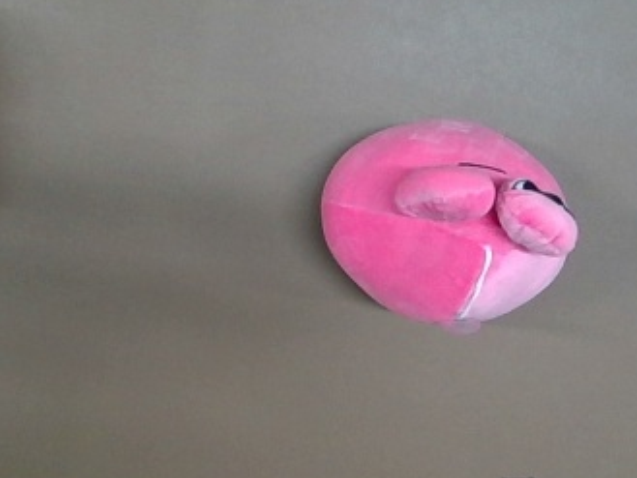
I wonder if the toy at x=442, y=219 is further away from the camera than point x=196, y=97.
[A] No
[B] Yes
[A]
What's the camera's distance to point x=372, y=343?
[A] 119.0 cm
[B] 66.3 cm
[B]
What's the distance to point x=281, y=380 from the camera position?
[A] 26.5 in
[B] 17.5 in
[A]
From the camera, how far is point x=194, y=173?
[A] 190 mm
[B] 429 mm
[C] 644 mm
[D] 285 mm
[C]
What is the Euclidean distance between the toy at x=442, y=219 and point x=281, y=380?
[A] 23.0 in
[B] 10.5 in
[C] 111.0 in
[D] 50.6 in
[B]
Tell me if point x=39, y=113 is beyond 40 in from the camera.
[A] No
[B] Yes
[A]
